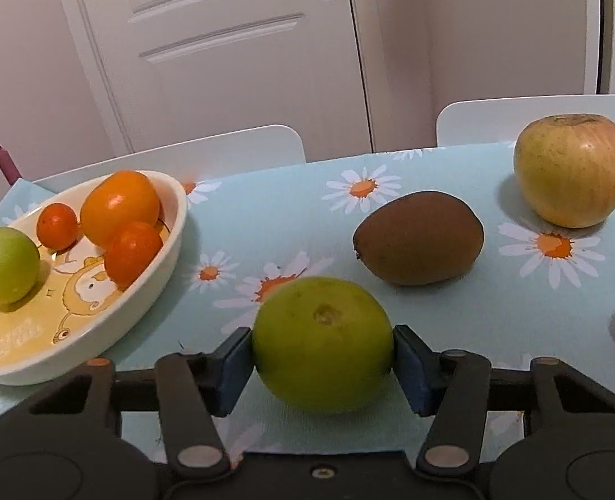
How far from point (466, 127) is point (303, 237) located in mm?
153

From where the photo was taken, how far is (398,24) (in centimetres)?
98.0

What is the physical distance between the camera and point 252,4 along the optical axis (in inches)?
37.86

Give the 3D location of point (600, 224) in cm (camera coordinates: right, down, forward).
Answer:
(17.4, -1.4, 20.4)

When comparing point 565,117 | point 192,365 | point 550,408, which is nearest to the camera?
point 550,408

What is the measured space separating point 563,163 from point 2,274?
13.16 inches

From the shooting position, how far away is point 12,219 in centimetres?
29.4

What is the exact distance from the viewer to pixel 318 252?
0.771ft

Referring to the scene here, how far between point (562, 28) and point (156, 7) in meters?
1.03

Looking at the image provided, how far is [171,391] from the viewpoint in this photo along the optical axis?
8.5cm

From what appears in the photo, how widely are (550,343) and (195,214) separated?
240 millimetres

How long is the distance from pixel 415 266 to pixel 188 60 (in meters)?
1.10

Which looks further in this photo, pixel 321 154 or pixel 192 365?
pixel 321 154

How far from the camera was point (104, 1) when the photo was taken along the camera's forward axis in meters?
0.94

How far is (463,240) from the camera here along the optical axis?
0.18 metres

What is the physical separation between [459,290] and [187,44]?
1.11 meters

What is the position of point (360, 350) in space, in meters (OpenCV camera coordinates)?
(0.016, 0.031, 0.126)

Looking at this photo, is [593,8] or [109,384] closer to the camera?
[109,384]

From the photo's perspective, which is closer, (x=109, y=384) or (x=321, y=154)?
(x=109, y=384)

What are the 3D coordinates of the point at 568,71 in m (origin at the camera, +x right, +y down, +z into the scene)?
(0.273, -0.187, 0.347)

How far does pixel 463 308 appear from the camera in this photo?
0.600ft

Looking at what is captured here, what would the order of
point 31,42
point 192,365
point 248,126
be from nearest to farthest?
point 192,365
point 31,42
point 248,126

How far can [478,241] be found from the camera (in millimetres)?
190
